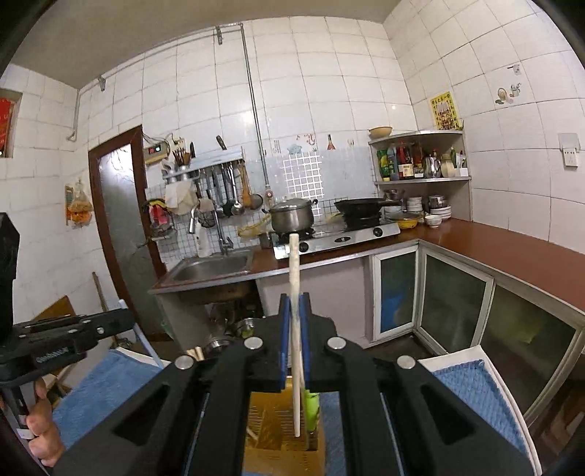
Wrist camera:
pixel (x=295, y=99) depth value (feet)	4.7
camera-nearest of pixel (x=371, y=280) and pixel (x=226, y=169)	pixel (x=371, y=280)
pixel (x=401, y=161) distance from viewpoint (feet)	4.5
